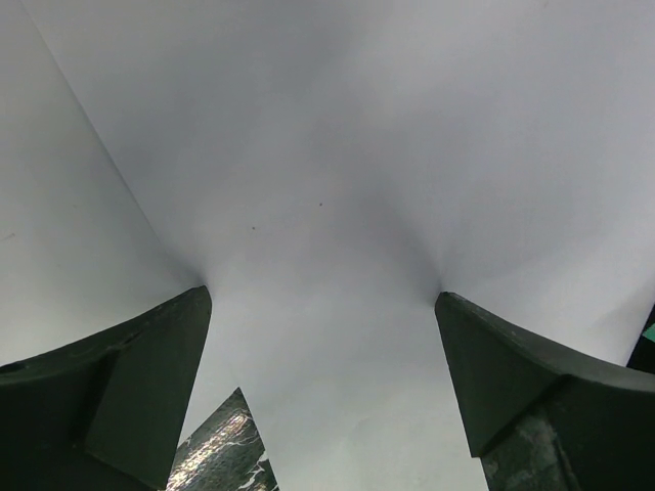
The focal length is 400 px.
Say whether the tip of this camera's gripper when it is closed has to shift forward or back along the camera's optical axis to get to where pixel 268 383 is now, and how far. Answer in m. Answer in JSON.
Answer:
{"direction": "forward", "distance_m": 0.043}

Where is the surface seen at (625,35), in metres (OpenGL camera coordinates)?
(0.125, 0.090, -0.167)

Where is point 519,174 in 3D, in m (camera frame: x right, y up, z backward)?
(0.088, 0.034, -0.182)

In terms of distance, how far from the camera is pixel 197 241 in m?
0.14

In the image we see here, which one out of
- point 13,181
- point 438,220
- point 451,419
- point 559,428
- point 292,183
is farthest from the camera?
point 451,419

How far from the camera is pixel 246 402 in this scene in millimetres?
192

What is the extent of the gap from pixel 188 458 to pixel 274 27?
195 millimetres

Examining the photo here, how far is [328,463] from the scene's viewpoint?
25.0 centimetres

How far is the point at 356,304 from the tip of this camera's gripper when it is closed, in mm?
42

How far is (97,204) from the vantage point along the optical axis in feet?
0.40

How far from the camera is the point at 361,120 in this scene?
141 millimetres

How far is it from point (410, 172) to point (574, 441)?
4.47 inches

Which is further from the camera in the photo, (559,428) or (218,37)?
(218,37)

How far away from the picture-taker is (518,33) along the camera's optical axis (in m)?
0.15

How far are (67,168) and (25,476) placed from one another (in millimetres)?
82

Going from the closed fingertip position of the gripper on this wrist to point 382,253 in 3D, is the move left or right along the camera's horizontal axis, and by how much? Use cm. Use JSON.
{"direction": "right", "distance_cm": 2.5}

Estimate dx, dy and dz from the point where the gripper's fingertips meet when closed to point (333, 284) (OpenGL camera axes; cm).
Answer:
(0.4, 0.4, -2.7)

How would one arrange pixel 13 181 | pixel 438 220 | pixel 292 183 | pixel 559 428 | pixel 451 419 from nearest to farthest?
pixel 559 428
pixel 13 181
pixel 292 183
pixel 438 220
pixel 451 419

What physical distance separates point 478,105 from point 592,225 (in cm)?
9.5

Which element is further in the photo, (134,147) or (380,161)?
(380,161)

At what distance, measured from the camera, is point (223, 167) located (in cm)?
13.0

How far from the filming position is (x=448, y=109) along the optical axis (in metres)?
0.15

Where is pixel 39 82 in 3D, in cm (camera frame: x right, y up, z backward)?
(-7.4, 4.2, -10.0)

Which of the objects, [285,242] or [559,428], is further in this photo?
[285,242]

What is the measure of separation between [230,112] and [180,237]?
0.151 ft

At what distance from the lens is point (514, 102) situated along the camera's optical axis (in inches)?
6.43
